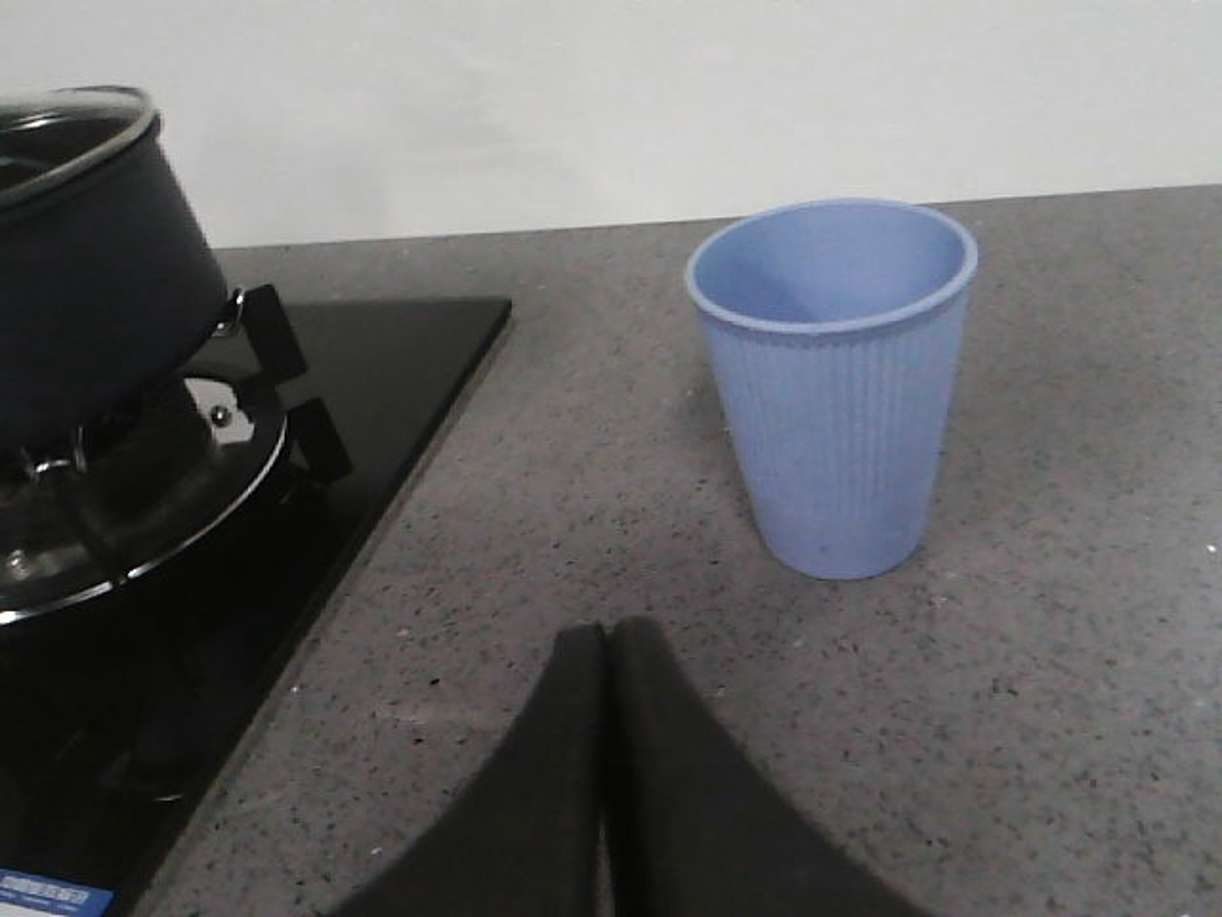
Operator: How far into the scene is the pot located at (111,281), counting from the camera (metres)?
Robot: roughly 0.349 metres
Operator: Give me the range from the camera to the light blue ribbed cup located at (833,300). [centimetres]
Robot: roughly 31.6 centimetres
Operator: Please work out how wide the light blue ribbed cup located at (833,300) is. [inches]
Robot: roughly 2.8 inches
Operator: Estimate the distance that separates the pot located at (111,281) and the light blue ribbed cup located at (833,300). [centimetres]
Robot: roughly 26.3 centimetres
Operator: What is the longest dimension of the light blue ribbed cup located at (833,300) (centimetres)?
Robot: roughly 12.0 centimetres
